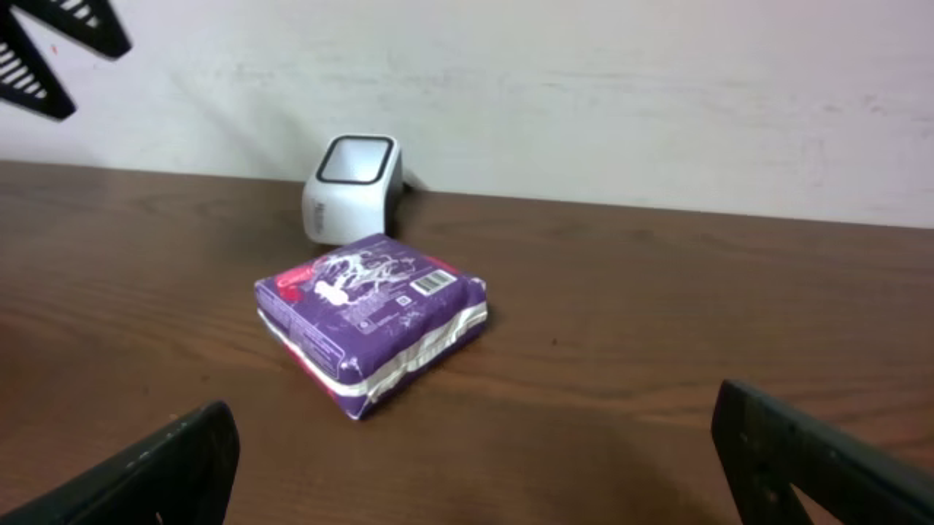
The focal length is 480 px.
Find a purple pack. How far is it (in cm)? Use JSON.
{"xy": [374, 308], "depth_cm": 30.9}
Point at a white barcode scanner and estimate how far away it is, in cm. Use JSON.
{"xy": [352, 194], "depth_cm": 46.8}
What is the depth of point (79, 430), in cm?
29.4
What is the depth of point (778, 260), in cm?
48.0
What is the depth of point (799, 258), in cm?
48.3
